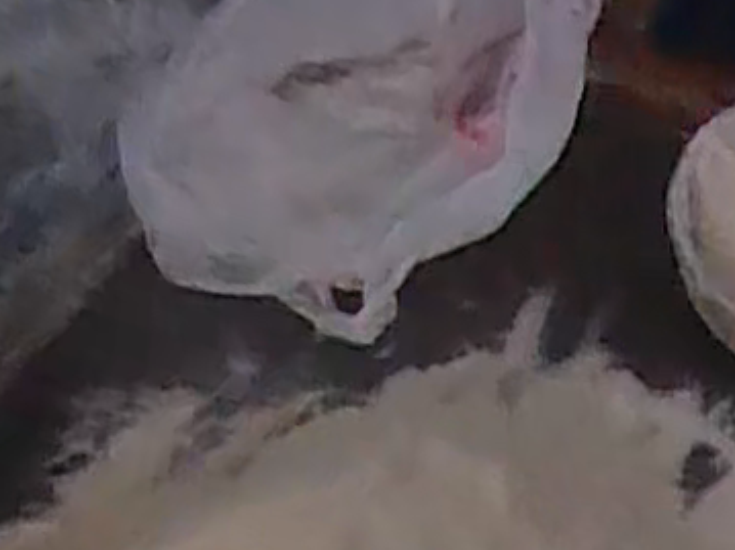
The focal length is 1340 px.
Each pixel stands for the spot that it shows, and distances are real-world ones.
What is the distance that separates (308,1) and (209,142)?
0.130 m

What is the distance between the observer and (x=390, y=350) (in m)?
0.638

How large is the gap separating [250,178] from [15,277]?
0.398 ft

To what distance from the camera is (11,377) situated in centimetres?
62.4

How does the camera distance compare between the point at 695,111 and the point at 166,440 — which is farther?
the point at 695,111

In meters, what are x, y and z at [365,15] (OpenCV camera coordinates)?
(-0.001, -0.145, 0.746)

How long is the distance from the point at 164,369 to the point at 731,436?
10.59 inches

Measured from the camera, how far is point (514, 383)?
2.075ft

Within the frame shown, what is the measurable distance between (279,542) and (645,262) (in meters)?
0.258

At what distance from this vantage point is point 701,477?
1.965 feet

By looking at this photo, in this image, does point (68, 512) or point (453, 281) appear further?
point (453, 281)

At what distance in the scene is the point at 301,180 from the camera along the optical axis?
2.135ft

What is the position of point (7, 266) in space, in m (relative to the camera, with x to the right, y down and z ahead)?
(-0.168, -0.004, 0.636)

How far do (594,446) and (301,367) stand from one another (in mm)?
144

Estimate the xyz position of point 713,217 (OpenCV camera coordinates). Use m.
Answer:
(0.161, -0.027, 0.617)

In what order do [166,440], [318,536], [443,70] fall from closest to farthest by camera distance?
[318,536]
[166,440]
[443,70]

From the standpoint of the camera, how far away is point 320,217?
648 millimetres

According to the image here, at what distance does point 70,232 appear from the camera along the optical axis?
2.149 feet

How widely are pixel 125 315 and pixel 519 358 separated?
189 millimetres

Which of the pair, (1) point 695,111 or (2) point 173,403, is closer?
(2) point 173,403

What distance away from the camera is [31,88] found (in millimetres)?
570

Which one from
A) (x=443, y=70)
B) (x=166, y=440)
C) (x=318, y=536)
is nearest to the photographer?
(x=318, y=536)

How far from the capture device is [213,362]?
2.126ft
